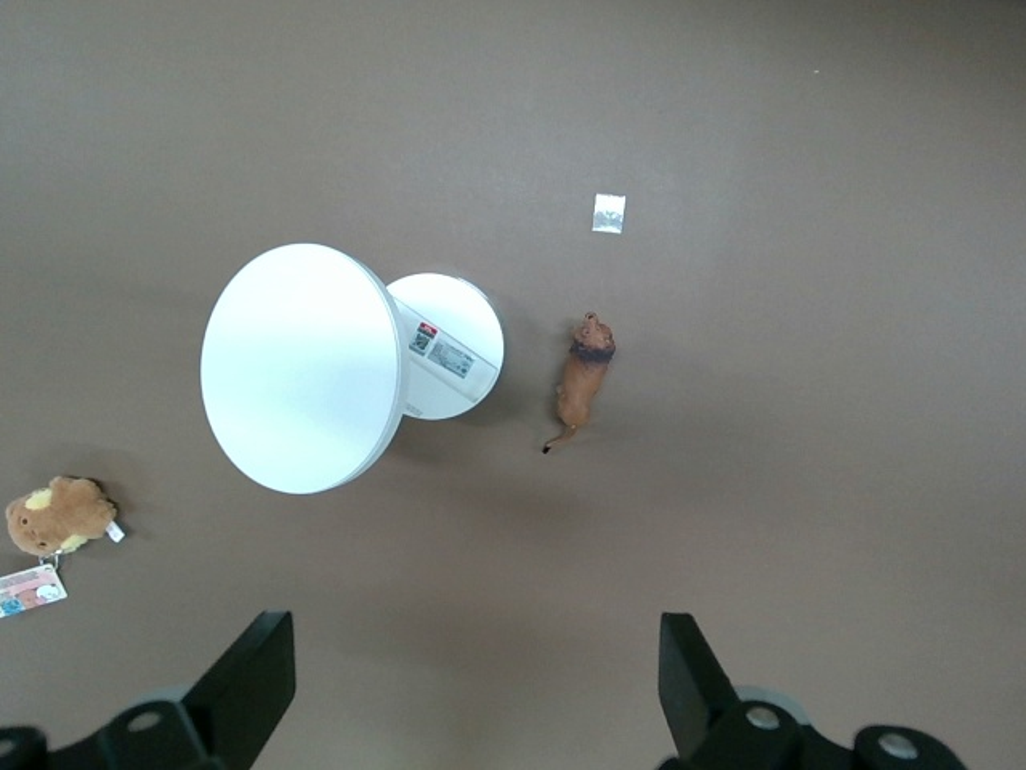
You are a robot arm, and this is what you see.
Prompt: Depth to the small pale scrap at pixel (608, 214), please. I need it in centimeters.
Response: 50.6

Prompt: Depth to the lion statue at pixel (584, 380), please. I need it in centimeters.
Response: 47.7

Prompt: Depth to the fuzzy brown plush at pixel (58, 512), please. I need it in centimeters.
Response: 53.3

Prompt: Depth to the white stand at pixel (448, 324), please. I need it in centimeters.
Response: 48.9

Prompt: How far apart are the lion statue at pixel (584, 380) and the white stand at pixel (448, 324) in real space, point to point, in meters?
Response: 0.115

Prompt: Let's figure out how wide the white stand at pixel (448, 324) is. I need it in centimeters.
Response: 10.1

